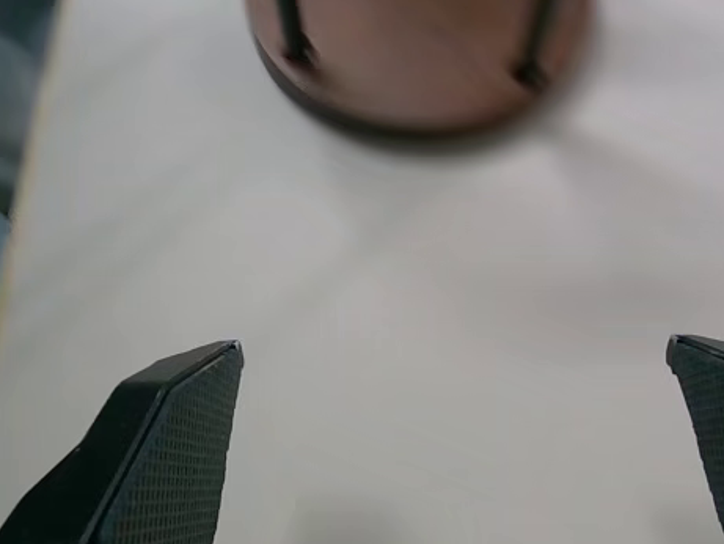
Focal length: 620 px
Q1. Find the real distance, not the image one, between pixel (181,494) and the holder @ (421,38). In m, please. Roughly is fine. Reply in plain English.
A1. The distance is about 0.15 m.

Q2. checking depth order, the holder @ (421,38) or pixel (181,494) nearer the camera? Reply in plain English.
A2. Pixel (181,494), by the look of it.

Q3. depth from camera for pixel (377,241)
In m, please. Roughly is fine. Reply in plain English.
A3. It's 0.16 m away.

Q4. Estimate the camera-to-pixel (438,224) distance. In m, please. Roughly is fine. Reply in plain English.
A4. Its depth is about 0.16 m.

